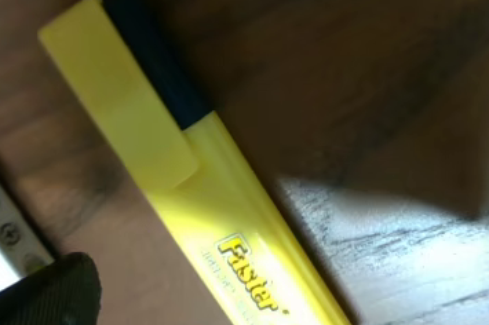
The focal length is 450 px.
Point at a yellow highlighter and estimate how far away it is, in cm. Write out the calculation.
Location: (156, 120)
Endpoints: (166, 224), (251, 170)
Apparent size = √((251 − 166)² + (224 − 170)²) = 101 px
True size ≈ 2.3 cm
Depth = focal length × true size ÷ apparent size = 450 × 2.3 ÷ 101 = 10.2 cm
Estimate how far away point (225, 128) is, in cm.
10.4
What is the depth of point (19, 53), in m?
0.109
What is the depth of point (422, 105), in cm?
10.3
